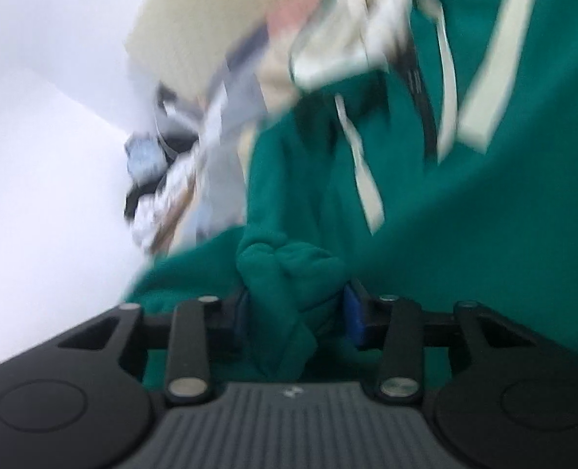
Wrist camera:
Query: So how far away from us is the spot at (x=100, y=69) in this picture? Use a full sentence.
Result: The distance between the camera and the spot at (x=100, y=69) comes out to 1.254 metres.
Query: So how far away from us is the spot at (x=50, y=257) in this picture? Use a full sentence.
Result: The distance between the camera and the spot at (x=50, y=257) comes out to 1.155 metres.
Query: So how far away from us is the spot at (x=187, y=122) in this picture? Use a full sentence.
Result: The distance between the camera and the spot at (x=187, y=122) comes out to 1.351 metres.
